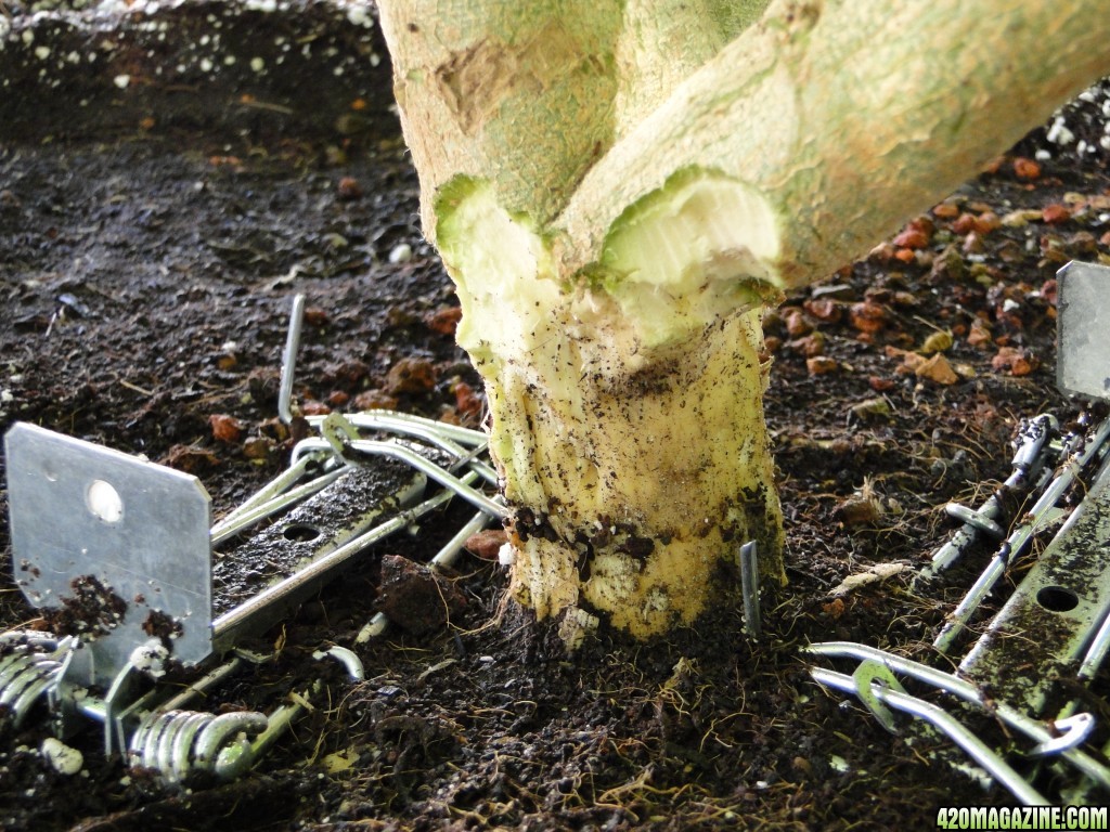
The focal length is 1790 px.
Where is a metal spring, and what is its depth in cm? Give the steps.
Pixel: (195, 743)
Edge pixels: (129, 749), (266, 728)
Size in the image = sqrt((266 - 129)^2 + (749 - 728)^2) = 139 px
Actual size ≈ 2.5 cm
Distance from the camera = focal length * actual size / size in the image = 1790 * 2.5 / 139 = 32.2 cm
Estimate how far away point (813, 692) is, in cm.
33.6
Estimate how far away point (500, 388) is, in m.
0.345
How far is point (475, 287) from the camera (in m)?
0.336
